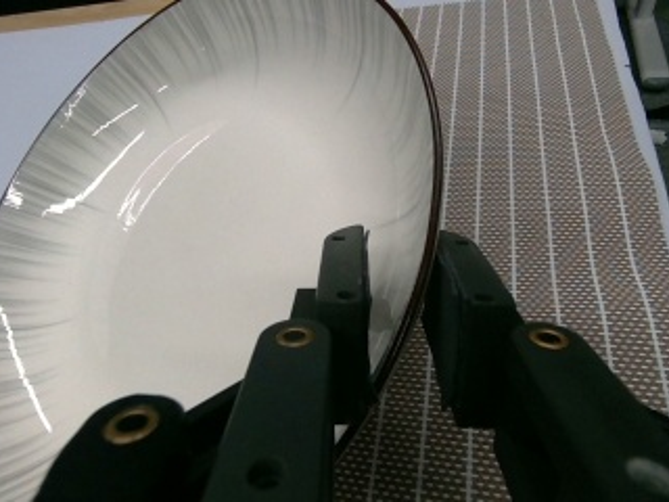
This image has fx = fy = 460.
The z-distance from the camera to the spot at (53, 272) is 8 inches.
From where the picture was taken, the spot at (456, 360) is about 3 inches away.
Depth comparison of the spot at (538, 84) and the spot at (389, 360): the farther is the spot at (538, 84).
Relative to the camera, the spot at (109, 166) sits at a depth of 8 inches.
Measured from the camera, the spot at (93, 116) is 8 inches away.
